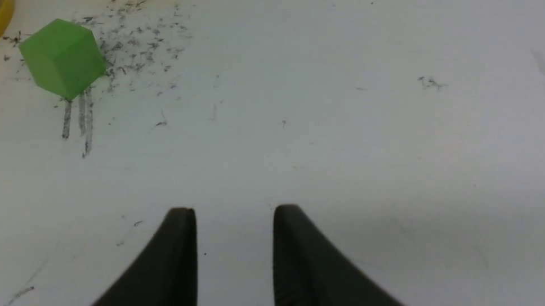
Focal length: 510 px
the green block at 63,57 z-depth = 31.7 cm
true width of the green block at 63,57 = 4.9 cm
